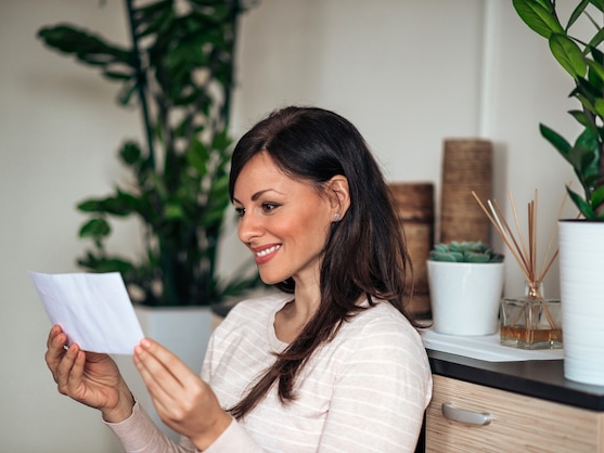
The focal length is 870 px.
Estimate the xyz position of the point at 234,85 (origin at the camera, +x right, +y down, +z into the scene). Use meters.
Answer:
(-0.25, -0.53, 3.23)

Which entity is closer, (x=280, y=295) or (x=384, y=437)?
(x=384, y=437)

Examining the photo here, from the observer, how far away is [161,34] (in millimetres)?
2963

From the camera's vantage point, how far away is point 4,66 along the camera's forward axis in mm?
3462

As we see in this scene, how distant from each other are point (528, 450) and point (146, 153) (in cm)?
259

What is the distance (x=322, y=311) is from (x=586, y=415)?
528 millimetres

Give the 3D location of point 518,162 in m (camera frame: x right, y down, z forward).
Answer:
(0.54, -0.16, 2.15)

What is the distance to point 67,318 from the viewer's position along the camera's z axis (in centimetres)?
148

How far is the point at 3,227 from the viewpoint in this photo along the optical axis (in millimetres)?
3460

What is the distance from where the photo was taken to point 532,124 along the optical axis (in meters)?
2.11

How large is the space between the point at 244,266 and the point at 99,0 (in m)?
1.27

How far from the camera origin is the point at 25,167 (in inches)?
137

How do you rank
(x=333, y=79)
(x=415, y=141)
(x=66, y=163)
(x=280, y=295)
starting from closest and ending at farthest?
(x=280, y=295), (x=415, y=141), (x=333, y=79), (x=66, y=163)

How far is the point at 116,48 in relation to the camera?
9.94 ft

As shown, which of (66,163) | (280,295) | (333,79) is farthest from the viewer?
(66,163)

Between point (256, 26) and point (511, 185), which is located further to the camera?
point (256, 26)

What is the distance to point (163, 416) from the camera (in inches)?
51.4

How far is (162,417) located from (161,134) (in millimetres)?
1963

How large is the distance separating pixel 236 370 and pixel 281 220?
34 cm

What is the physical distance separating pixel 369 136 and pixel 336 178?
3.90 ft

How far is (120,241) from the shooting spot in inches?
145

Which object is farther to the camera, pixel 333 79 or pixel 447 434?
pixel 333 79

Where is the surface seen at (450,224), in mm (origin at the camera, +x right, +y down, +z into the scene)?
(363, -4, 2119)
